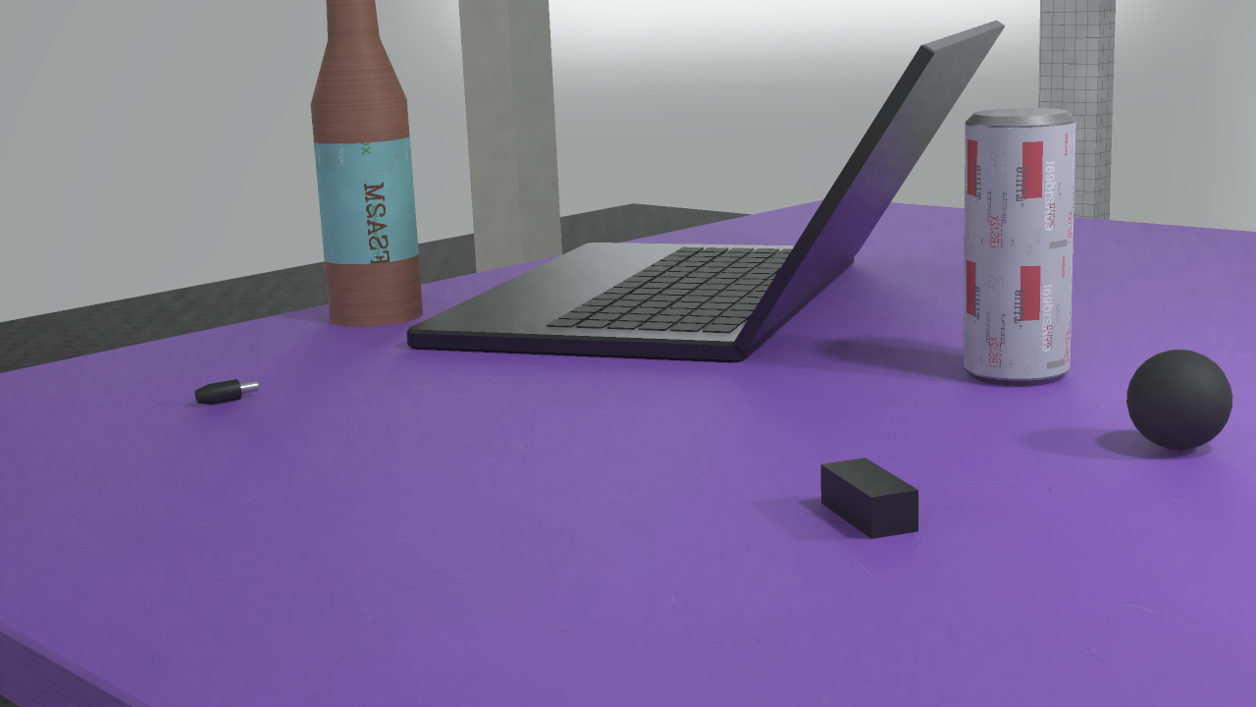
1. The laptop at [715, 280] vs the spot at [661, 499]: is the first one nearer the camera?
No
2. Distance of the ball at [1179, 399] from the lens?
Estimated at 65.2 centimeters.
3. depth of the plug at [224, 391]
Approximately 81.6 centimeters.
